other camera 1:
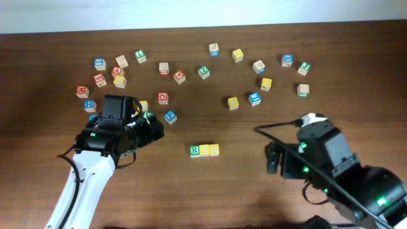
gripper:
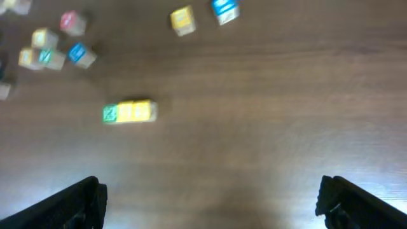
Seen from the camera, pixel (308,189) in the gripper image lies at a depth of 320 millimetres.
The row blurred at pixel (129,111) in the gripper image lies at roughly 362 millimetres from the camera.
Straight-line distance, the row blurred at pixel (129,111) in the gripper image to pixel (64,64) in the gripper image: 212 millimetres.
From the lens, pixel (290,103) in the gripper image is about 339 millimetres away.
